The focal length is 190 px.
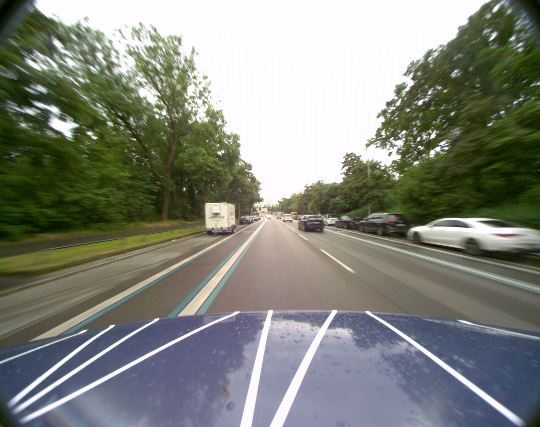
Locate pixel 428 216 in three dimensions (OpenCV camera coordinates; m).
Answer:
(11.66, 0.03, 14.05)

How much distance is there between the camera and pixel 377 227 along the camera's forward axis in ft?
45.0

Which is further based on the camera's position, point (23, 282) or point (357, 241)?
point (357, 241)

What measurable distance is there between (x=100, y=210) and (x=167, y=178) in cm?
1113

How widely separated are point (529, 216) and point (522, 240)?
4.37 m

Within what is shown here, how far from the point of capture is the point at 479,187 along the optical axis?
1276 cm

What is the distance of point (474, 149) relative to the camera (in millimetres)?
11190

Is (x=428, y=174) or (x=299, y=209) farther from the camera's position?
(x=299, y=209)

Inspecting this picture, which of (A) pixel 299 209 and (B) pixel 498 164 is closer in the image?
(B) pixel 498 164

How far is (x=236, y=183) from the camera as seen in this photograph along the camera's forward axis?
33.0 metres

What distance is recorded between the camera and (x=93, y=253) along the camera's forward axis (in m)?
7.40

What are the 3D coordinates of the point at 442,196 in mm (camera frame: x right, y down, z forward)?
(11738, -1287, 12981)

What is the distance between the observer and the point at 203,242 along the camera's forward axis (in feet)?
39.0

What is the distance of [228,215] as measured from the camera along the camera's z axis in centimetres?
1458

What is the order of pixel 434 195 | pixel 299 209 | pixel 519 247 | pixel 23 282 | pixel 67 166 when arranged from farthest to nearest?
pixel 299 209 → pixel 434 195 → pixel 67 166 → pixel 519 247 → pixel 23 282

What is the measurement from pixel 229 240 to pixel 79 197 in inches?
372

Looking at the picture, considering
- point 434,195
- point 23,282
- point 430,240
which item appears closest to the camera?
point 23,282

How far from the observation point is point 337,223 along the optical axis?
73.0ft

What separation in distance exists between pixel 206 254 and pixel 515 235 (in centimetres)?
1102

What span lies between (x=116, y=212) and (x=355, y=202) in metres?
32.2

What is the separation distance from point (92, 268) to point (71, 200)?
7.73 meters

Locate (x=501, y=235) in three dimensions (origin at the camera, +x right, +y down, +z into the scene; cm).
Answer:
(777, 68, 640)

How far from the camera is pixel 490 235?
6.64 metres
